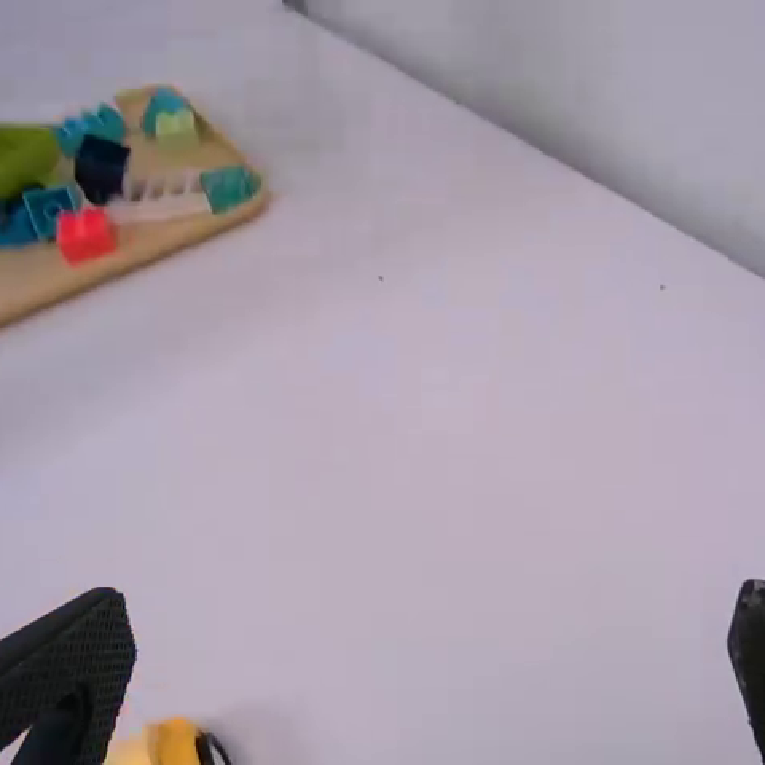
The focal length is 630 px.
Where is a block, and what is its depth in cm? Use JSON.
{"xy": [83, 231], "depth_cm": 43.2}
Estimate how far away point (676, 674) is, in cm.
23.7
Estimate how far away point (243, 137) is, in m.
0.55
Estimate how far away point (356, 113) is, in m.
0.56
